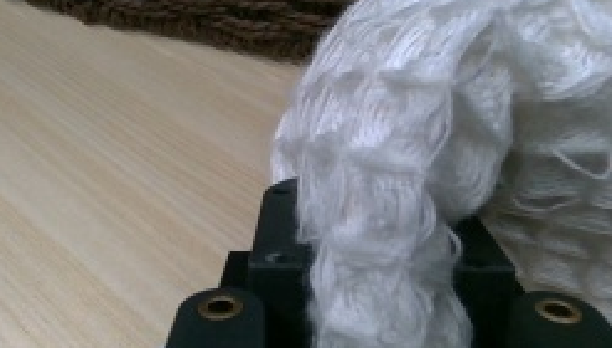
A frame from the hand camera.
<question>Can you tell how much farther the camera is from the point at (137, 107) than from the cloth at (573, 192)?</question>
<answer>4.5 inches</answer>
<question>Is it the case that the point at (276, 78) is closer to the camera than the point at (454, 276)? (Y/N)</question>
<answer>N</answer>
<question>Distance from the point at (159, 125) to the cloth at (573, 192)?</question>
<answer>5.8 inches</answer>
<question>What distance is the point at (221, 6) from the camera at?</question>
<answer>7.7 inches</answer>
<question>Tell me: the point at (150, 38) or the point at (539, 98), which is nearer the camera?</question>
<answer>the point at (539, 98)</answer>
